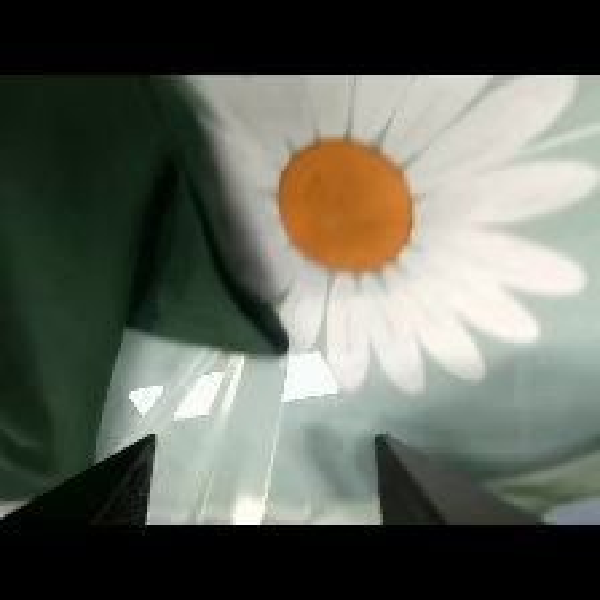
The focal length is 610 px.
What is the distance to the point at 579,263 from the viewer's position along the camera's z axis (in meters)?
0.167

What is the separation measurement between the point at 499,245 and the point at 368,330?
0.053 metres

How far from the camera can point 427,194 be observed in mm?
172

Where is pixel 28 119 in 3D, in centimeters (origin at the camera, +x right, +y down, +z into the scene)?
(-7.6, -7.0, 20.2)

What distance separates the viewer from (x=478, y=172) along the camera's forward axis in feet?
0.532

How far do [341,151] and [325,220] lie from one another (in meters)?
0.023

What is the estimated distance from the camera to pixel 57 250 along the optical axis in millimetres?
236

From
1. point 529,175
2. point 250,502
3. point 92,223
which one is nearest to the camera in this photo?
point 529,175

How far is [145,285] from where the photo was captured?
0.230 meters

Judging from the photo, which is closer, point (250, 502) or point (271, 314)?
point (271, 314)

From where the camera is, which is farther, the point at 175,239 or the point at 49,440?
the point at 49,440

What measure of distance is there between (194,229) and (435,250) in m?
0.079

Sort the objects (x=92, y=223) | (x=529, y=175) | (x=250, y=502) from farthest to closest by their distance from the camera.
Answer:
(x=250, y=502)
(x=92, y=223)
(x=529, y=175)

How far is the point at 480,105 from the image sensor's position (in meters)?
0.153

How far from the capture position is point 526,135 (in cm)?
15.3

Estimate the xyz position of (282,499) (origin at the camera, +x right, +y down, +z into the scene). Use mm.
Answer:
(10, 79, 291)

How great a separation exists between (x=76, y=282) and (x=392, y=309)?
0.124 meters

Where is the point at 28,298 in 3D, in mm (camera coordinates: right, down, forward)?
(-98, -15, 259)

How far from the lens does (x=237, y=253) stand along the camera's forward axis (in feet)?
0.687

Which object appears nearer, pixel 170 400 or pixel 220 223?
pixel 220 223

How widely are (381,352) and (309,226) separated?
2.05 inches

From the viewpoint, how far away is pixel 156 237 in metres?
0.215

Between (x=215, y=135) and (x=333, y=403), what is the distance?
4.39 inches
